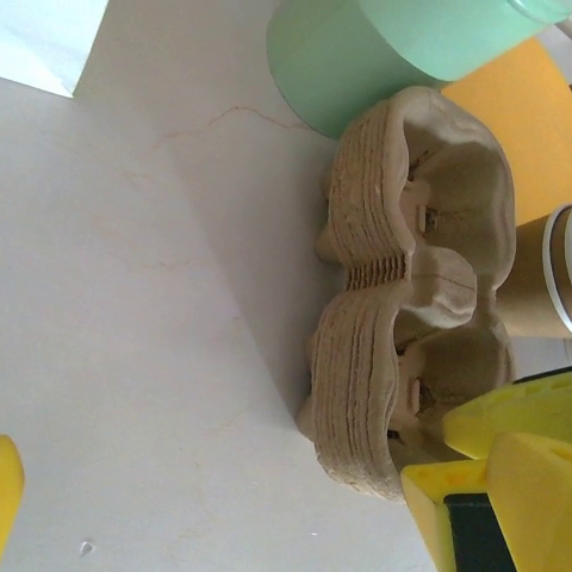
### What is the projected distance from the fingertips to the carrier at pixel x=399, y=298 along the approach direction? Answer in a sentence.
For the fingertips to be even with the carrier at pixel x=399, y=298, the arm must advance 4.7 in.

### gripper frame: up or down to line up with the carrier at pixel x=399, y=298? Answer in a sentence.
To aim directly at the carrier at pixel x=399, y=298, the end effector must shift, in its own frame, down.

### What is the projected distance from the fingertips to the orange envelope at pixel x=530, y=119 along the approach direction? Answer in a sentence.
For the fingertips to be even with the orange envelope at pixel x=530, y=119, the arm must advance 13.4 in.

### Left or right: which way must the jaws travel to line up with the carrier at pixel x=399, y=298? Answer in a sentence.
For alignment with the carrier at pixel x=399, y=298, the direction of travel is right.

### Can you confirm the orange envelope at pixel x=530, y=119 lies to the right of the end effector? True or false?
true

